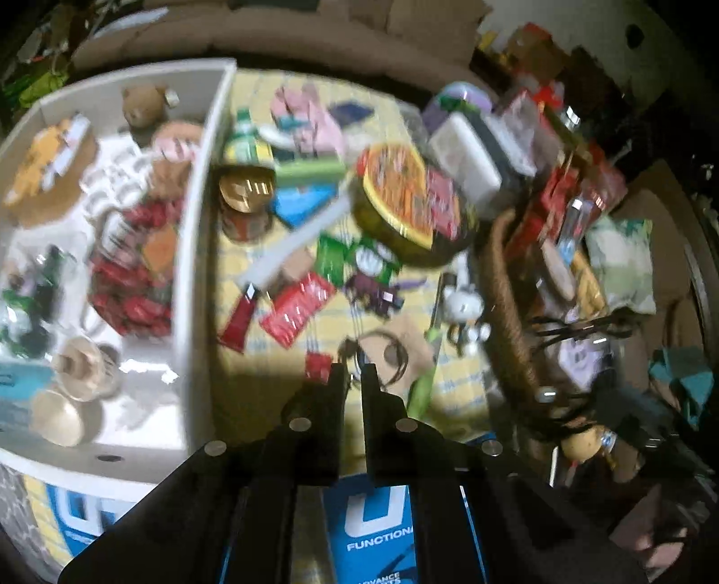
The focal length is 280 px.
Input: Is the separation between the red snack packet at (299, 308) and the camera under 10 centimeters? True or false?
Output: False
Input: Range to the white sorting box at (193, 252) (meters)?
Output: The camera is 0.136 meters from the white sorting box at (193, 252).
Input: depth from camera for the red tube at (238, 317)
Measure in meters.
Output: 0.216 meters or so.
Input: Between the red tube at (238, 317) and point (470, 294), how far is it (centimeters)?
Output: Somewhere around 23.8 centimeters.
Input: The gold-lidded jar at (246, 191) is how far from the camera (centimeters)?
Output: I'd estimate 21.0 centimeters.
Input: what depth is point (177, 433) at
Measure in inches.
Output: I'd say 6.6 inches.
